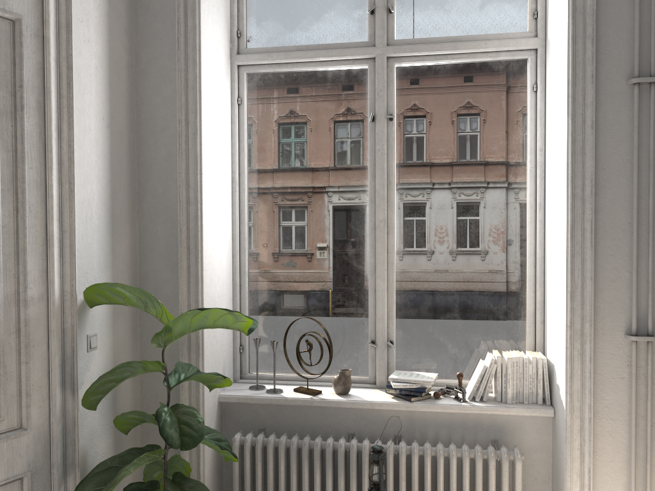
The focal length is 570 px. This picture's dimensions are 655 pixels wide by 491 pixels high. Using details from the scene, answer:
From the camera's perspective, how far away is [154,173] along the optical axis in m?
2.97

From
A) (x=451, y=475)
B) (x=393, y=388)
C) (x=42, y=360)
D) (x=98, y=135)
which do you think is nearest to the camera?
(x=42, y=360)

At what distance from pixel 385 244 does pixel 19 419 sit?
6.48ft

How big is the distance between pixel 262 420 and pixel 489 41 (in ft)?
8.05

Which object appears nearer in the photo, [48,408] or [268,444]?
[48,408]

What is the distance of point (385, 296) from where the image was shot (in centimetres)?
325

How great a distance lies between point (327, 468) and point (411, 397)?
0.57 metres

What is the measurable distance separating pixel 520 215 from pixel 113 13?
236 cm

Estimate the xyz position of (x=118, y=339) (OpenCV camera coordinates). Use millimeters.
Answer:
(-1035, 442, 2803)

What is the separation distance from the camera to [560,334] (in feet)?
9.06

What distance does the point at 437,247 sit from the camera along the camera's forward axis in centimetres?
324

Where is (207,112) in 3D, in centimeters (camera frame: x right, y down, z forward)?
(-63, -73, 299)

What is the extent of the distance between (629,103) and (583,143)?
27 centimetres

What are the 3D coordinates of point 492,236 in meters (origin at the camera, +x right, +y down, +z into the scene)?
(0.93, -0.08, 3.19)

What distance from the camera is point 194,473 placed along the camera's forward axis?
9.73ft

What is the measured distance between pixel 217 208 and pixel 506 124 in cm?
167

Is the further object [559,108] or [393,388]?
[393,388]

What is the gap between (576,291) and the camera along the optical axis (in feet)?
8.66

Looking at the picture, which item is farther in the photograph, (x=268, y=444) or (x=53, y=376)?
(x=268, y=444)

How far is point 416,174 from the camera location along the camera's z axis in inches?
128

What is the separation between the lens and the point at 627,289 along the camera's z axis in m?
2.61

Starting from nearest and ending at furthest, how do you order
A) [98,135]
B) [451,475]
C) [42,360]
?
[42,360] → [98,135] → [451,475]

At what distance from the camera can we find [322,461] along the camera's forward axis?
3052mm
